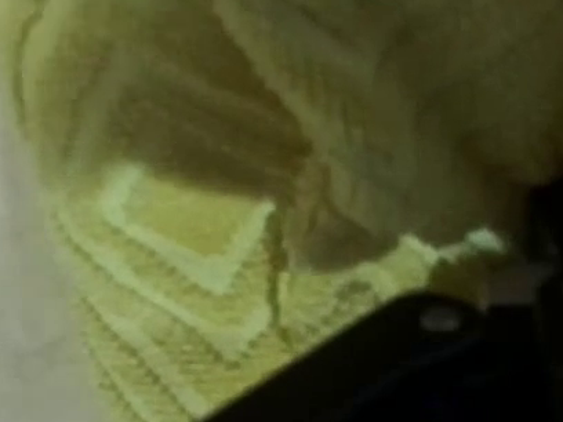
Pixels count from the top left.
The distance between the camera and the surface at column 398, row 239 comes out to 6 inches.
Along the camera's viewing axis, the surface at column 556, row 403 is 4 inches out.
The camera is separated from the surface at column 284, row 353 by 7 inches.
